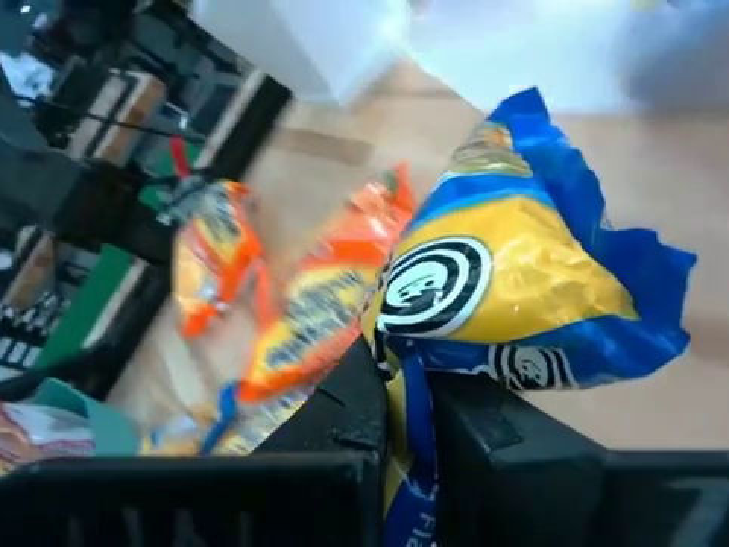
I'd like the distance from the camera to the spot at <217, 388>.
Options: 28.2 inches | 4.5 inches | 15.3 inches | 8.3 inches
15.3 inches

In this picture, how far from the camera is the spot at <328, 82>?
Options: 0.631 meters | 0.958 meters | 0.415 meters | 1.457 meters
0.415 meters

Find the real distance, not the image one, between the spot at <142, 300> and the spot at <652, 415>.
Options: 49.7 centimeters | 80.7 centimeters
49.7 centimeters

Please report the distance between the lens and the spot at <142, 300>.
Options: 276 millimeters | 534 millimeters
534 millimeters

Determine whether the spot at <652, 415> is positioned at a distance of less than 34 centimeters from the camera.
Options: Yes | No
Yes

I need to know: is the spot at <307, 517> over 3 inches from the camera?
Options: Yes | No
No

